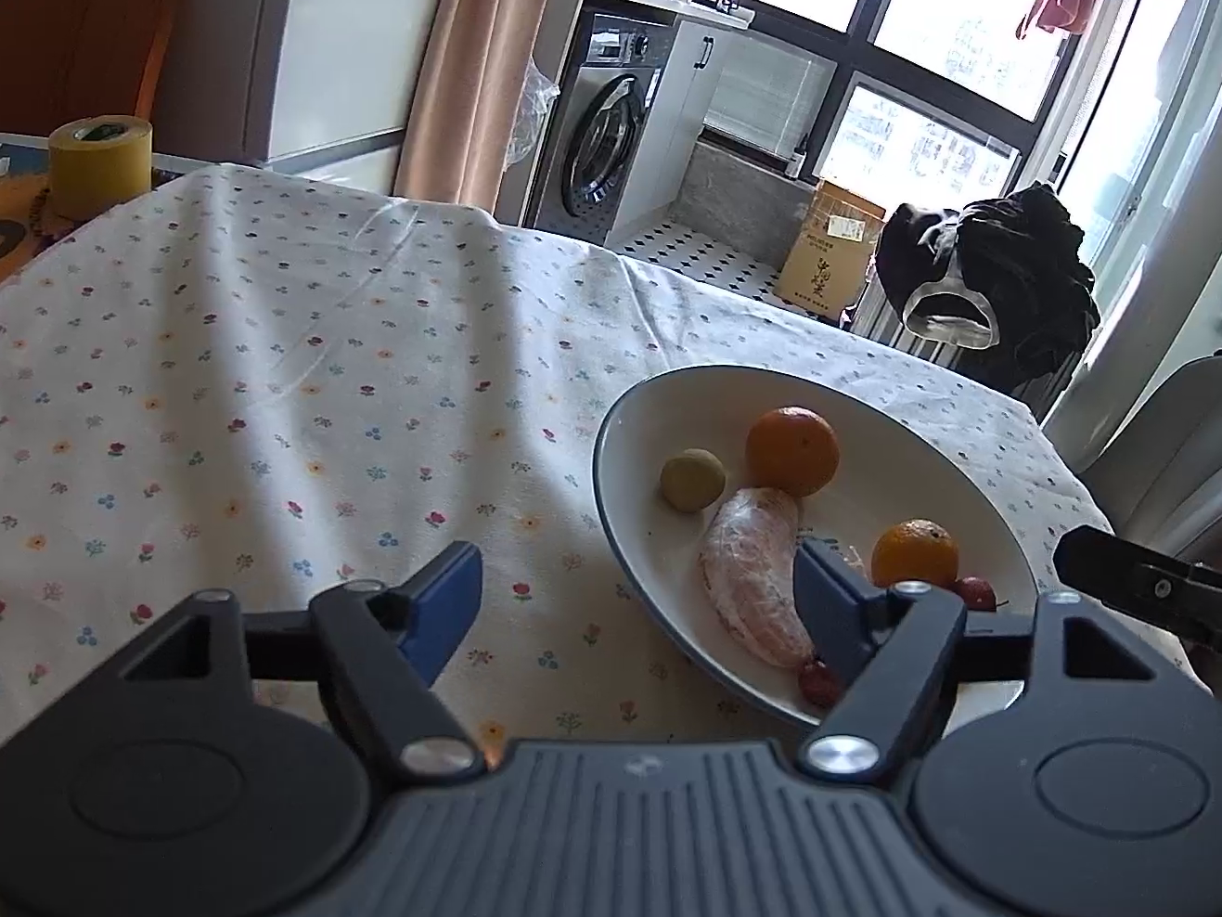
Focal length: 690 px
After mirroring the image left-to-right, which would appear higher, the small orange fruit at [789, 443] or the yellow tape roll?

the yellow tape roll

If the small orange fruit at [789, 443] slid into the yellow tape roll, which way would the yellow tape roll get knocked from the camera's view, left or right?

left

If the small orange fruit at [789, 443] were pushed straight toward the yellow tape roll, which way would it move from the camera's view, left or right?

left

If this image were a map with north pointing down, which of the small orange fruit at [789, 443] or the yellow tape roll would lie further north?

the small orange fruit

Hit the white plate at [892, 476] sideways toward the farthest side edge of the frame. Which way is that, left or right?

left

